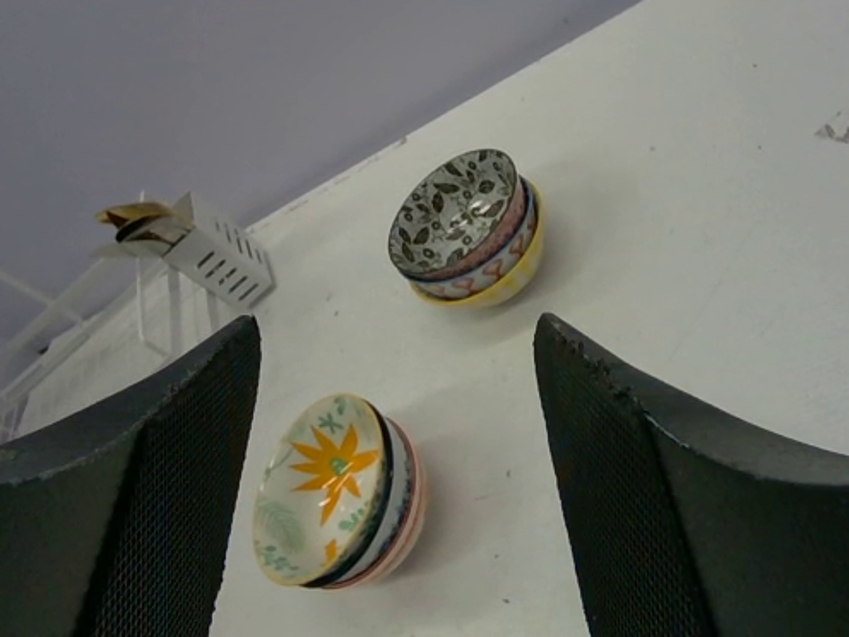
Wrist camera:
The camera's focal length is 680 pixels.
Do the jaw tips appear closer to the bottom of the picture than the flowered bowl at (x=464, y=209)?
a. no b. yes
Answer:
b.
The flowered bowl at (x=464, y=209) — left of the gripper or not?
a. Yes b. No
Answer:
b.
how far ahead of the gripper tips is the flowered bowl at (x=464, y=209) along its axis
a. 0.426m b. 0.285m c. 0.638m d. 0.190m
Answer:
b.
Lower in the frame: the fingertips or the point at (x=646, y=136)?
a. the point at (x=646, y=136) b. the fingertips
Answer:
b.
